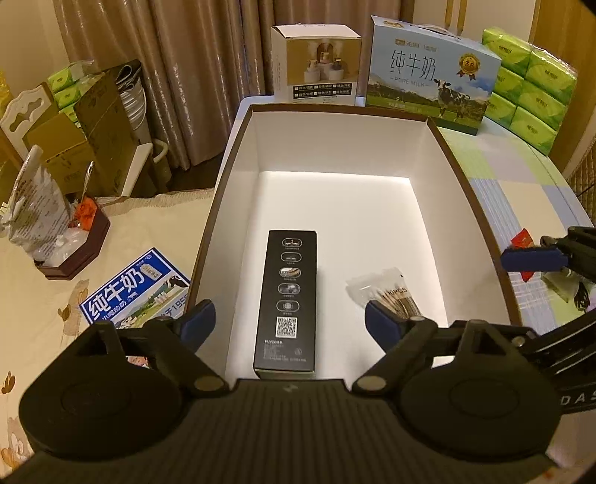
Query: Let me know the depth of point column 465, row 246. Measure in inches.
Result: 9
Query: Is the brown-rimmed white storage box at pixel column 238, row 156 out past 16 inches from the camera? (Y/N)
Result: N.
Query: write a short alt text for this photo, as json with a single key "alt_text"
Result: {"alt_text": "a robot gripper over a white-lined open box on a table, with household packages around it"}
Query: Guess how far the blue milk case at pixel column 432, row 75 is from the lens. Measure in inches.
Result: 17
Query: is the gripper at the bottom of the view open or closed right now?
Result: it's open
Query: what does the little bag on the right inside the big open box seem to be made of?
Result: it looks like it's made of clear plastic.
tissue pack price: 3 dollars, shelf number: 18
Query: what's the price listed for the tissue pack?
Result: 3 dollars
